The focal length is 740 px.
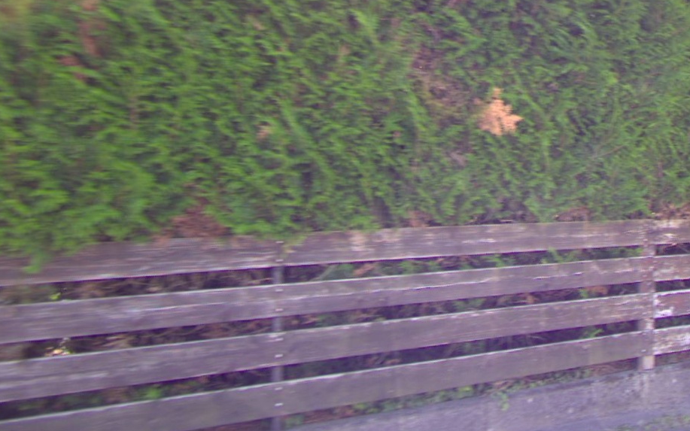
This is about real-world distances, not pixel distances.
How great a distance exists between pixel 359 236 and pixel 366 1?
3.33 feet

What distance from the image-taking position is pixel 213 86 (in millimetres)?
3084

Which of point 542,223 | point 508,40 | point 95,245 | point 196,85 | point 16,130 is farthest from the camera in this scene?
point 542,223

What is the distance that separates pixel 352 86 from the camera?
320 centimetres

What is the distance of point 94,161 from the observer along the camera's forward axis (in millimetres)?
2936

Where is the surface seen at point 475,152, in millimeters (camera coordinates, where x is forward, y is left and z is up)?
(3588, -641, 294)

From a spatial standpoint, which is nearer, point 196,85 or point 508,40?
point 196,85

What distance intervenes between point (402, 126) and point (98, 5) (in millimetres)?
1292

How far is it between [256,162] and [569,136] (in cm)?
164

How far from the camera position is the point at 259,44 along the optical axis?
123 inches

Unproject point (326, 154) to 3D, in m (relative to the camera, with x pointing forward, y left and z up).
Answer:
(3.24, 0.07, 0.25)

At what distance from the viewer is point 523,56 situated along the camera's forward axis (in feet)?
11.6

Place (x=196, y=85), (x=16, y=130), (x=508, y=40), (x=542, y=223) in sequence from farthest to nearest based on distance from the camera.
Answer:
(x=542, y=223)
(x=508, y=40)
(x=196, y=85)
(x=16, y=130)

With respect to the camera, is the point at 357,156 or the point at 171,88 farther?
the point at 357,156

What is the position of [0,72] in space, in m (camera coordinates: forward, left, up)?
(2.76, 1.14, 0.48)

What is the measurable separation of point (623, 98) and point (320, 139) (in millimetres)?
1690

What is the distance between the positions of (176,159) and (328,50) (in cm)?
75

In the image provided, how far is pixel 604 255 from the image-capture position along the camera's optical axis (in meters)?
4.13

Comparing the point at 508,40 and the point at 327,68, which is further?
the point at 508,40

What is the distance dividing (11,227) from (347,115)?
1294mm

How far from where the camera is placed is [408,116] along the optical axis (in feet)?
11.1

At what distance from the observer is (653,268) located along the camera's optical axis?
13.4 feet

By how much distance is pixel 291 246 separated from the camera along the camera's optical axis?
332 cm
